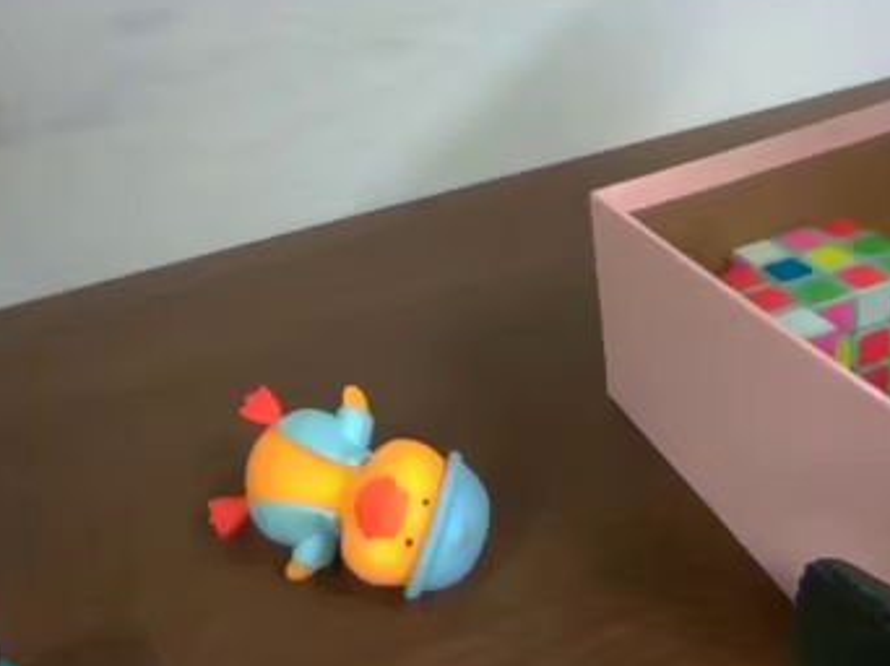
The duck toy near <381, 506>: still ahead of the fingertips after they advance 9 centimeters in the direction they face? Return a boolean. True
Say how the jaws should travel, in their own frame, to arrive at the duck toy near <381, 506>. 0.6 centimeters left; 11.6 centimeters down; 16.2 centimeters forward
